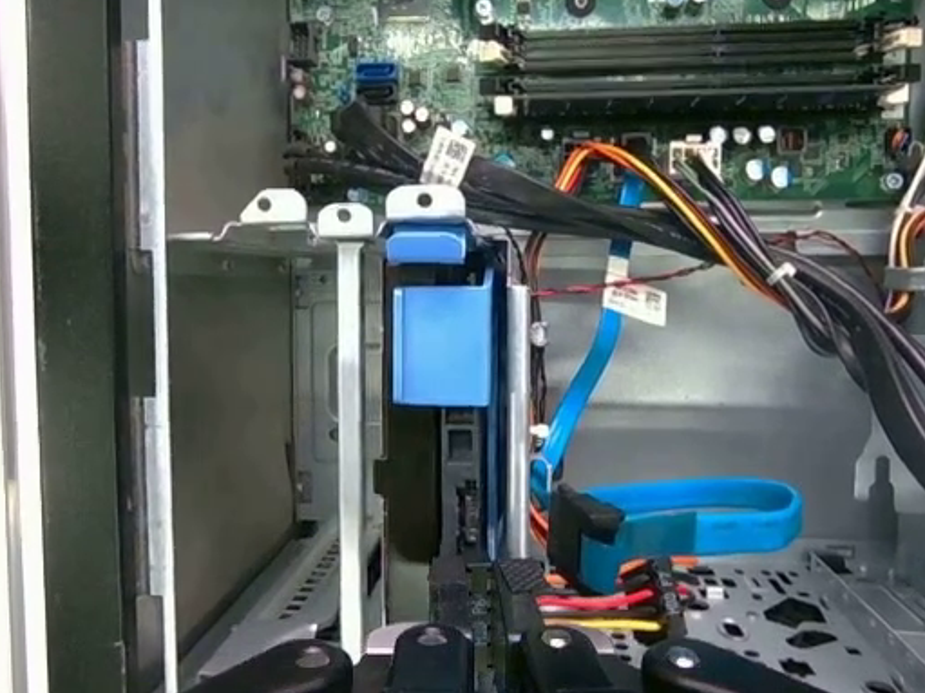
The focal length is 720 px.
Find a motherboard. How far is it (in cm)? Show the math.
Pixel: (525, 11)
Endpoints: (292, 37), (920, 37)
Size in the image = 920 - 292 = 628 px
True size ~ 23.6 cm
Distance from the camera = focal length * true size / size in the image = 720 * 23.6 / 628 = 27.1 cm
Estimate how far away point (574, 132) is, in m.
0.269
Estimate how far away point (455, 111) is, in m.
0.293
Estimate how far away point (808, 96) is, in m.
0.262
